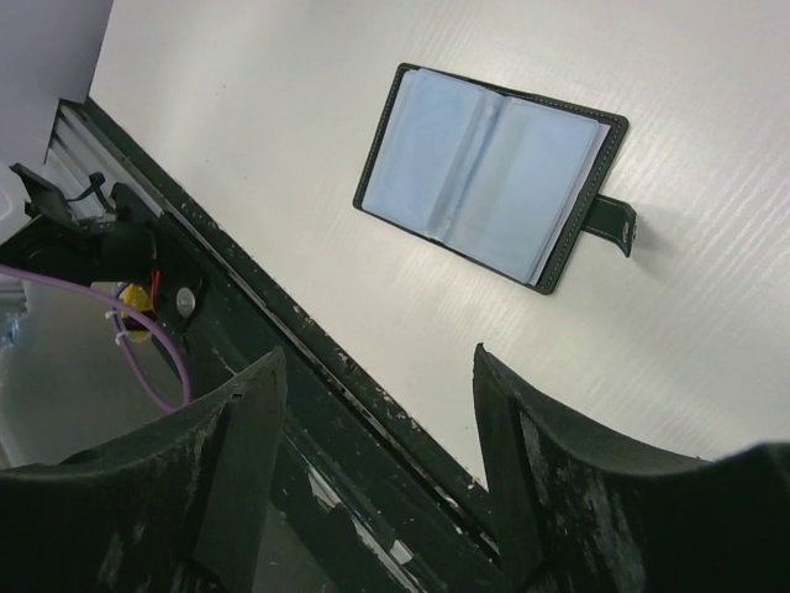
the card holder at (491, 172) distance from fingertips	0.181 m.
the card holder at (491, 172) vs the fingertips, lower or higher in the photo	Higher.
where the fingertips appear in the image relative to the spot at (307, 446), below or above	Above.
